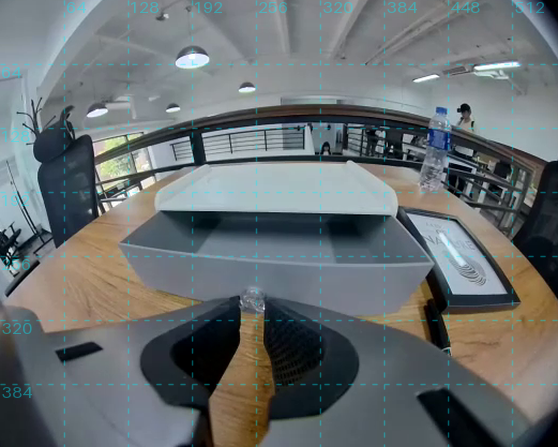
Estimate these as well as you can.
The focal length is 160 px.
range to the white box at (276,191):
170 millimetres
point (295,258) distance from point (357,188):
106 millimetres
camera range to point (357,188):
177 millimetres
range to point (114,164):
3875 millimetres
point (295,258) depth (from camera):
160 millimetres
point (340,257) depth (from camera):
164 millimetres
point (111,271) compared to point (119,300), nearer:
point (119,300)
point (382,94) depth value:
4507 millimetres
